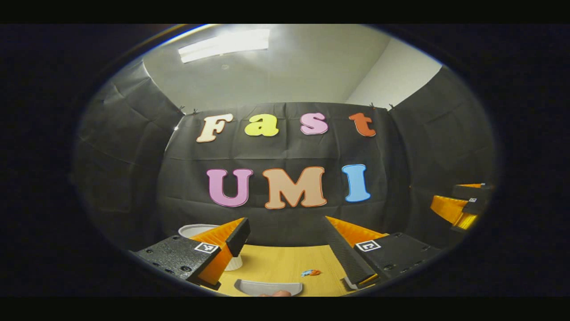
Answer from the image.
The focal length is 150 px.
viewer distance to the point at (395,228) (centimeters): 45.6
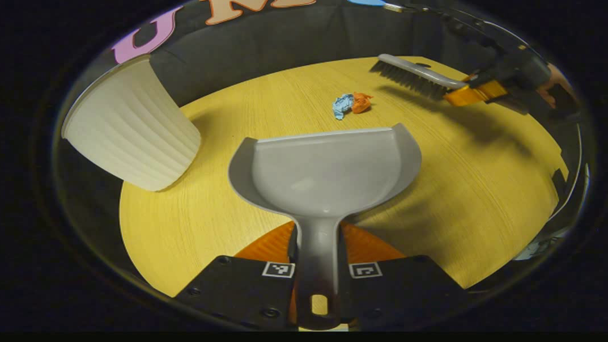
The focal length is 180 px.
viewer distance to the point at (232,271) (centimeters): 7.0
